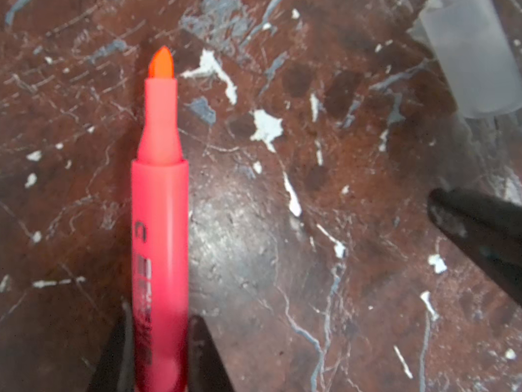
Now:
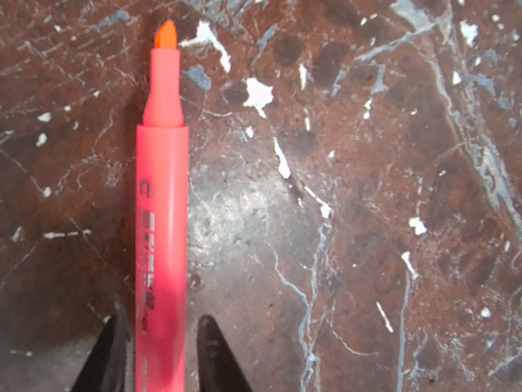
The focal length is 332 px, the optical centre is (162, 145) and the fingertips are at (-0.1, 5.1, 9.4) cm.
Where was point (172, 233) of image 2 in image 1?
[171, 279]
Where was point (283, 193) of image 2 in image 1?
[294, 232]
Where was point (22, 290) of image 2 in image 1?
[9, 344]
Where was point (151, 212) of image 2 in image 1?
[147, 258]
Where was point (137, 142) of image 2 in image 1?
[132, 182]
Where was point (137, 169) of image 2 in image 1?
[132, 211]
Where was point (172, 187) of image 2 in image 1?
[170, 229]
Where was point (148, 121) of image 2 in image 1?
[143, 158]
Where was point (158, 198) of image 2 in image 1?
[155, 242]
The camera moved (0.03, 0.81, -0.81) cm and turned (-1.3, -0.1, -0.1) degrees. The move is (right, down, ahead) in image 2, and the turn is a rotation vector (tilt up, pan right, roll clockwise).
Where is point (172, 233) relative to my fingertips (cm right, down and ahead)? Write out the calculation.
Same point in image 1: (171, 279)
Lens distortion: small
Without the rotation = (171, 279) rotated by (1.3, 0.1, 0.1) degrees = (171, 270)
Disparity in y = 270 - 233 = 37 px
Pixels from centre = 270 - 145 = 125 px
Depth = (focal length · move down - pixels from centre · move ahead) / disparity = (332 · 0.81 - 125 · (-0.81)) / 37 = (268.92 - (-101.25)) / 37 = 370.17 / 37 = 10.0 cm
Right of the camera ≈ 0.3 cm
Down from the camera ≈ 2.5 cm
Offset = (right, down, depth) - fingertips = (0.3, 2.5, 10.0) - (-0.1, 5.1, 9.4) = (0.4, -2.6, 0.6) cm
Would the fingertips close on that exact spot? no
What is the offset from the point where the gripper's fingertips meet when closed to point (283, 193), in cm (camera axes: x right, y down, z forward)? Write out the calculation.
Same point in image 1: (294, 232)
Lens distortion: small
Without the rotation = (294, 232) rotated by (1.3, 0.1, 0.1) degrees = (294, 224)
Disparity in y = 224 - 193 = 31 px
Pixels from centre = 224 - 145 = 79 px
Depth = (focal length · move down - pixels from centre · move ahead) / disparity = (332 · 0.81 - 79 · (-0.81)) / 31 = (268.92 - (-63.99)) / 31 = 332.91 / 31 = 10.7 cm
Right of the camera = (x - centre x) · depth / focal length = (283 - 162) · 10.7 / 332 = 3.9 cm
Down from the camera = (y - centre y) · depth / focal length = (193 - 145) · 10.7 / 332 = 1.5 cm
Offset = (right, down, depth) - fingertips = (3.9, 1.5, 10.7) - (-0.1, 5.1, 9.4) = (4.0, -3.6, 1.3) cm
Would the fingertips close on that exact spot? no
